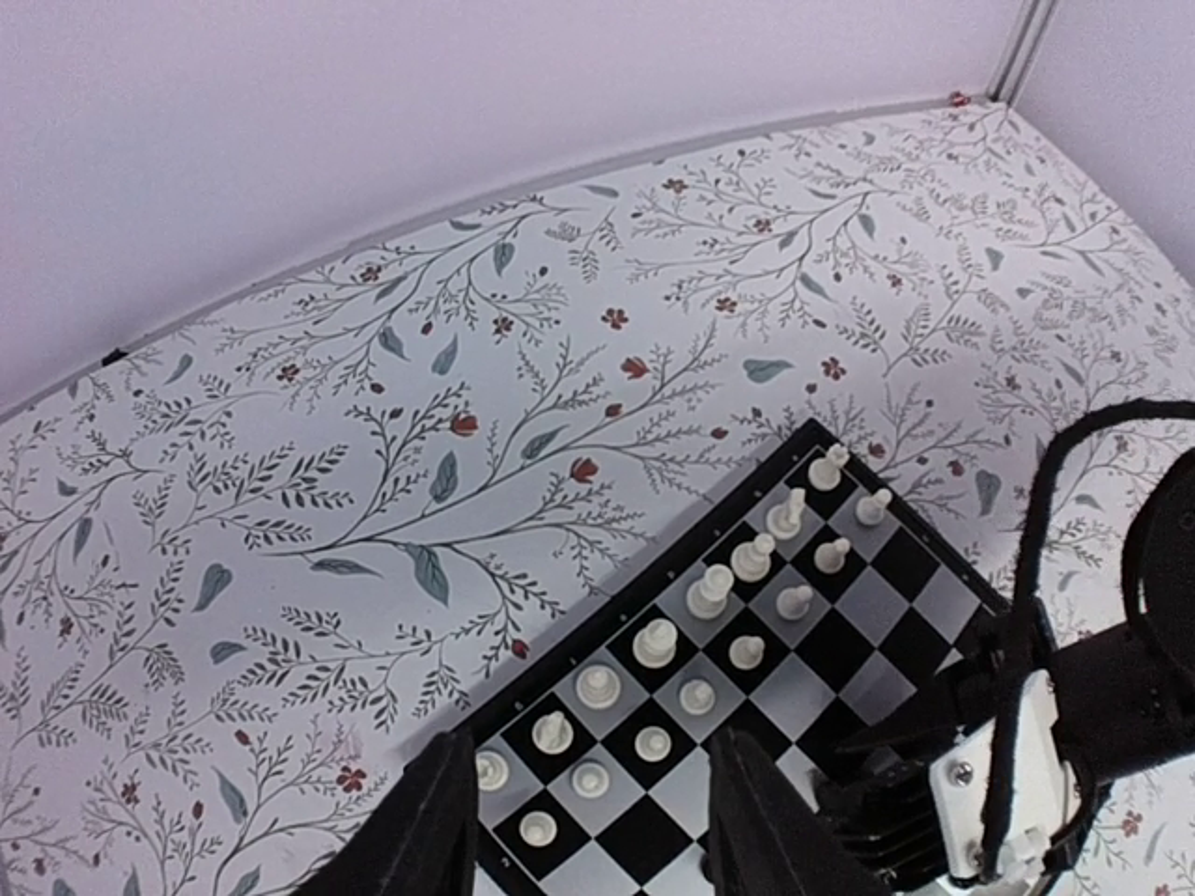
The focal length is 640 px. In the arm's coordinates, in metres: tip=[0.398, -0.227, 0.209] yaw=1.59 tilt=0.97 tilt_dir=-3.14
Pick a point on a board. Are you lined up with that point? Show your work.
Board: pixel (889, 620)
Going straight down, the gripper lands at: (587, 768)
Gap right in the image ≈ 0.151 m
Gap up in the image ≈ 0.063 m
Image right, in the arm's axes = (cos(yaw), sin(yaw)) = (cos(1.59), sin(1.59)) = (-0.019, 1.000)
Image up, in the arm's axes = (-sin(yaw), cos(yaw)) = (-1.000, -0.019)
Move = gap right · image right + gap up · image up = 0.151 · (-0.019, 1.000) + 0.063 · (-1.000, -0.019) = (-0.066, 0.150) m
Goal = tip + move = (0.398, -0.227) + (-0.066, 0.150) = (0.332, -0.077) m
Distance to move = √((-0.066)² + 0.150²) = 0.164 m
Lined up (within 0.02 m)? 0.164 ≥ 0.02, so no
